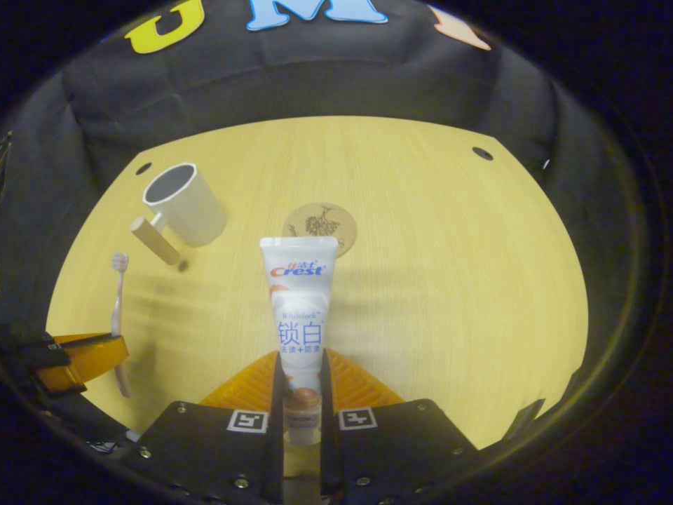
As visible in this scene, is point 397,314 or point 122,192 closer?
point 397,314

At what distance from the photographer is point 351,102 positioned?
1.574ft

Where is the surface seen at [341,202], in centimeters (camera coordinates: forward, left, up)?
(31.5, -0.9, 8.1)

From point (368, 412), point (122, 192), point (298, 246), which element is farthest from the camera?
point (122, 192)

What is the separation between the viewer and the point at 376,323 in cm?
21.7

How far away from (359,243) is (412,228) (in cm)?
7.8

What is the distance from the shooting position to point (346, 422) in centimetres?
6.1

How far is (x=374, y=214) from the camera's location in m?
0.301

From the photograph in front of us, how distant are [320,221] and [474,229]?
0.734ft

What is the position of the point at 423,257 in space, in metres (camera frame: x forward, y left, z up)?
(0.260, -0.107, -0.006)

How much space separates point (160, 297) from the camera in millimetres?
229

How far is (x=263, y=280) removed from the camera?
24.6cm

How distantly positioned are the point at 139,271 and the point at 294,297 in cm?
31.3

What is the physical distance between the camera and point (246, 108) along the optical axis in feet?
1.593

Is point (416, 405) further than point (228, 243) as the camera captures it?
No

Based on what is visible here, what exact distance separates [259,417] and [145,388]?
0.850ft

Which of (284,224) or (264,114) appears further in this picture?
(264,114)

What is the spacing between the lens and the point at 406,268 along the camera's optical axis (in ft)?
0.829

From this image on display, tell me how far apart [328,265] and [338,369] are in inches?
2.75

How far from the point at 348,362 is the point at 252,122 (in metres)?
0.700

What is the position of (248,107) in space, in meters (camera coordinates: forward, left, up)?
(0.485, 0.228, 0.478)

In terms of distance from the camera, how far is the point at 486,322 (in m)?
0.210

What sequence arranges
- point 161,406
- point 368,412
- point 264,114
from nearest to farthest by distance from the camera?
point 368,412
point 161,406
point 264,114
